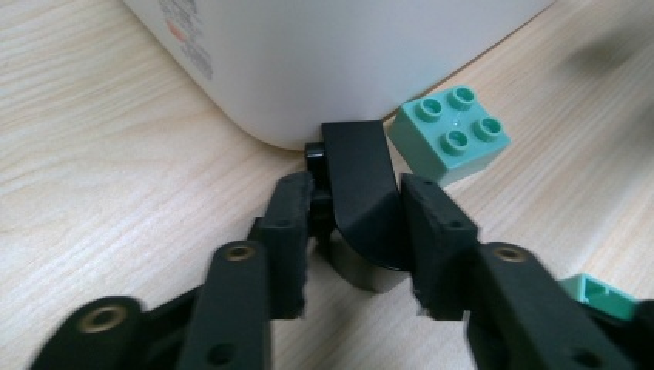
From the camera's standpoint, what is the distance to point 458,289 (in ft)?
0.24

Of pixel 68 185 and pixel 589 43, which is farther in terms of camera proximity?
pixel 589 43

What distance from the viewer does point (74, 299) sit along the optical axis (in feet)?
0.33

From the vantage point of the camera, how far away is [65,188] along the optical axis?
0.381ft

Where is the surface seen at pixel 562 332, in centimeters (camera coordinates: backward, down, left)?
(-5.0, 2.2, -3.5)

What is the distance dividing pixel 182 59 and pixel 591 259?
0.17 m

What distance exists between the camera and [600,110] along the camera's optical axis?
0.547ft

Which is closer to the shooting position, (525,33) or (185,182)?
(185,182)

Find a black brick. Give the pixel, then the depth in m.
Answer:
(355, 165), 0.092 m

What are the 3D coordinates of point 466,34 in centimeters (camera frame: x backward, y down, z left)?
(-12.6, -5.7, -5.3)

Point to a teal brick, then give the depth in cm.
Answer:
(449, 133), 11.9 cm

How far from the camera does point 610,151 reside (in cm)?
15.4

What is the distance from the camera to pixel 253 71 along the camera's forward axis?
0.295 ft

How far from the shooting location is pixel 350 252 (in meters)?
0.08

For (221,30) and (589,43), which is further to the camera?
(589,43)

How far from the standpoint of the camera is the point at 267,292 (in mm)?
62

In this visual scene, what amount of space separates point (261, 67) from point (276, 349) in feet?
0.27

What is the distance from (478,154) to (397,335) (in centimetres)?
6.9

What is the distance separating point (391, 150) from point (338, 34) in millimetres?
70
